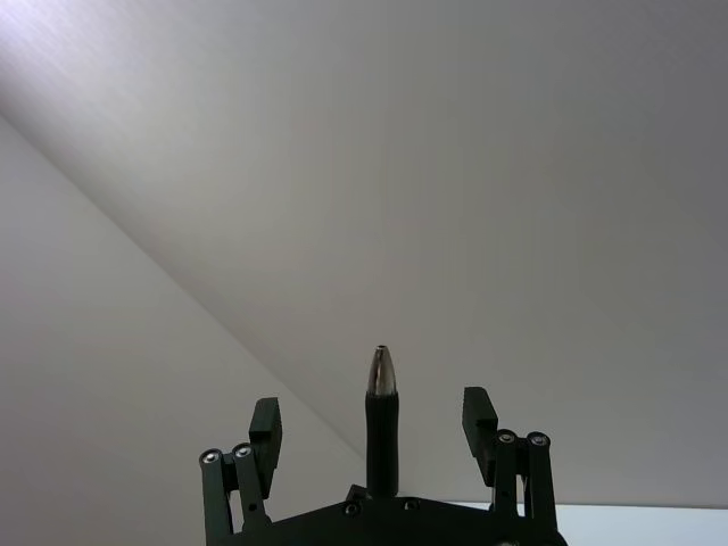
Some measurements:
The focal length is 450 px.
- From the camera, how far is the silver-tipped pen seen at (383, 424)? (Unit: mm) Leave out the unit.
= 146
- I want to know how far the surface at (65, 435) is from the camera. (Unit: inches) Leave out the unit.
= 27.3
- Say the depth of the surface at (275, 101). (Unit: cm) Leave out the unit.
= 38.9
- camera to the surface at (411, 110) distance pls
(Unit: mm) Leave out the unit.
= 312
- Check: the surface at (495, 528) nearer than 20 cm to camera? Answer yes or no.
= Yes.
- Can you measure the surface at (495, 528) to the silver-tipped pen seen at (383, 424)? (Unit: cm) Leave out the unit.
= 5.1
